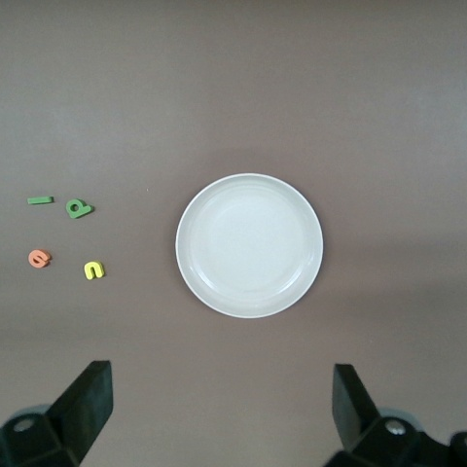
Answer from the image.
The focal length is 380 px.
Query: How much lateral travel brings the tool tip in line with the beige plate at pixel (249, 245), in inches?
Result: Right 0.5 inches.
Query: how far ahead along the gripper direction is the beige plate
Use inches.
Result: 14.4 inches.
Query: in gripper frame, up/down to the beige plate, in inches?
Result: Up 0.1 inches.
